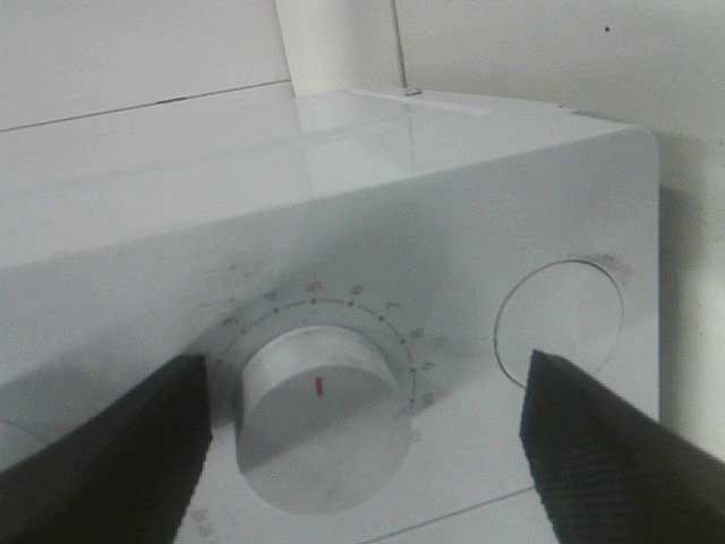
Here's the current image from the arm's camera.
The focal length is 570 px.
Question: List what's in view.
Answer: A white panel with a round knob, a ring of printed numbers, a flat circle to the right of the knob, a pale wall behind, and two dark gripper tips at the bottom.

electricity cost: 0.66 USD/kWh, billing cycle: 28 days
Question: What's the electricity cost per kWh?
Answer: 0.66 USD

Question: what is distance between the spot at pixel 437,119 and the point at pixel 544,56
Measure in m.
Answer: Roughly 0.046 m in a straight line.

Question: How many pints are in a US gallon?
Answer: 8 pints

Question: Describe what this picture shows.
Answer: A close-up of a white appliance-like panel with a round dial marked by a small red line and surrounded by numbers, with dark gripper fingertips near the bottom edge.

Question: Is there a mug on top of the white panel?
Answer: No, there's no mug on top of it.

